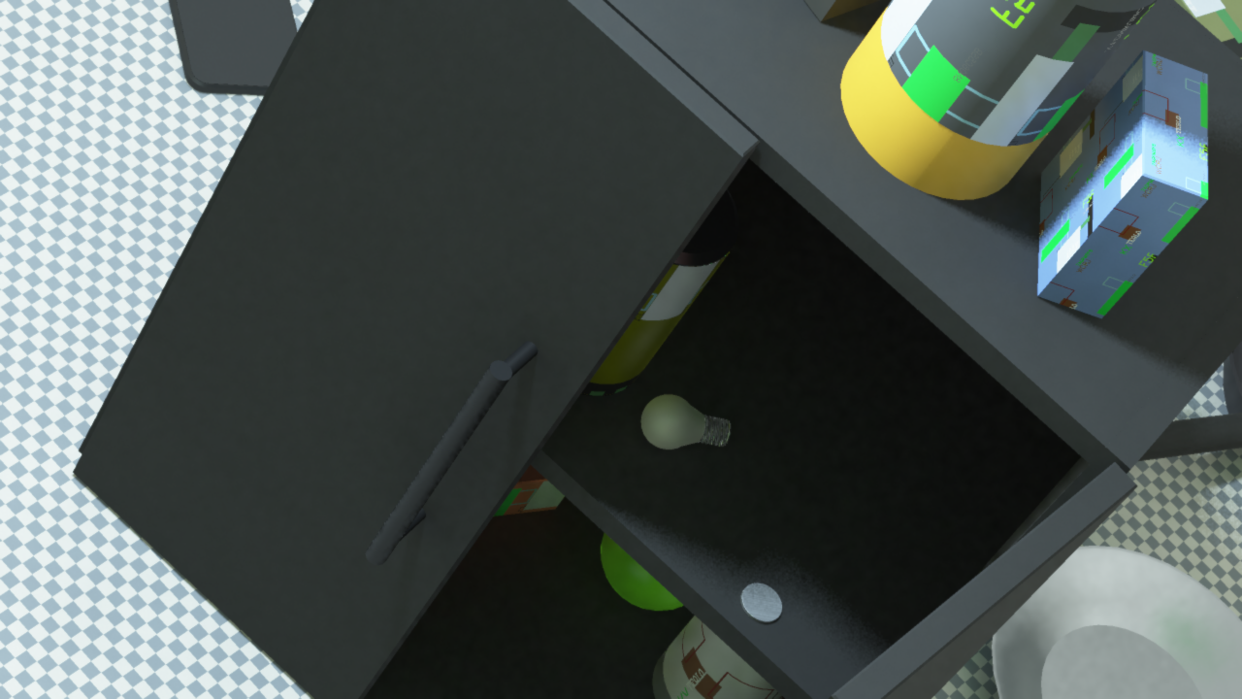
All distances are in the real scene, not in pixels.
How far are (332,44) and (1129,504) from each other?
2.559 feet

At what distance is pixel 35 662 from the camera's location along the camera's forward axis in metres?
1.826

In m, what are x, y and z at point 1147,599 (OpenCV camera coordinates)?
(0.318, 0.151, 2.137)

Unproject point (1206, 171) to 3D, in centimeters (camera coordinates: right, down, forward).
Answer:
(24.2, -7.3, 145.7)

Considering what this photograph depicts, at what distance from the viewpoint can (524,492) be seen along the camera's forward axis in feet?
6.436

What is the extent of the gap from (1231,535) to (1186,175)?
0.798 m

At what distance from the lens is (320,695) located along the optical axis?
73.71 inches

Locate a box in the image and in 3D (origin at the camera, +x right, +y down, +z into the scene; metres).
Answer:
(1124, 184), at (0.207, -0.068, 1.456)

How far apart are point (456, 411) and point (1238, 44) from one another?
680mm

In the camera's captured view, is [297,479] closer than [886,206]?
No

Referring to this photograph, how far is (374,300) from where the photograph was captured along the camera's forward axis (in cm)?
167.5

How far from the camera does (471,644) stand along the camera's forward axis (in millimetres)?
1922

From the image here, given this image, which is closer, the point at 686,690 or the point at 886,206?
the point at 886,206

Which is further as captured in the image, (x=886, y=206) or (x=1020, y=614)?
(x=1020, y=614)

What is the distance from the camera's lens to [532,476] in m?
1.955

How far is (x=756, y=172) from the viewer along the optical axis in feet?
6.049

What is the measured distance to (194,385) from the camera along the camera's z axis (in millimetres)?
1792

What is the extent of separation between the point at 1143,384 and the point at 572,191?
26.3cm

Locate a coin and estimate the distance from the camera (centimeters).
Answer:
(761, 603), 168.5 centimeters
